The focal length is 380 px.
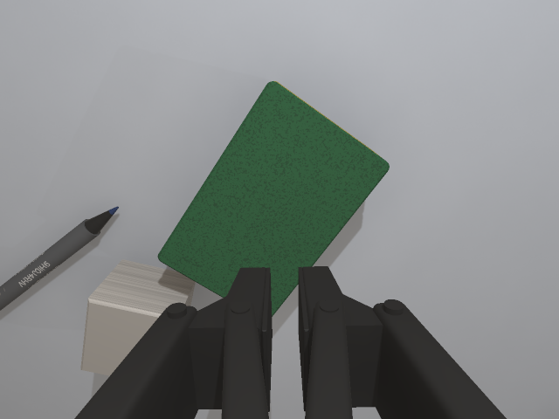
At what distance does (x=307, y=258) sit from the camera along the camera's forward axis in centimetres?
17.7

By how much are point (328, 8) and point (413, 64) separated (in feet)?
0.159

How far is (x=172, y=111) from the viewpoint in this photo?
191mm

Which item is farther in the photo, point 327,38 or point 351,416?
point 327,38

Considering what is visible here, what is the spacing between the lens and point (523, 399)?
25.0 cm

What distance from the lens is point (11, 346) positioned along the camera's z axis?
237 millimetres

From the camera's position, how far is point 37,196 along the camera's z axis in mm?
205

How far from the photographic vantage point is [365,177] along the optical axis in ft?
0.540

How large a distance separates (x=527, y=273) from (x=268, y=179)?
0.546 ft

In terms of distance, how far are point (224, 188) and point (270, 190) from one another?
0.067 feet

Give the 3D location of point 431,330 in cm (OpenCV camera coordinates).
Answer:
(9.4, 7.4, 23.2)

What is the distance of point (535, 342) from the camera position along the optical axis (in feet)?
0.771

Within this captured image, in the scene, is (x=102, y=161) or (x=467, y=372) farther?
(x=467, y=372)

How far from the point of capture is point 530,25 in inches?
6.98

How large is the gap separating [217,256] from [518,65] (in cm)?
17.1

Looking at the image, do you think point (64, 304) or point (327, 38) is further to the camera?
point (64, 304)

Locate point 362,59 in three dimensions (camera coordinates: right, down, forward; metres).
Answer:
(0.040, -0.072, 0.182)
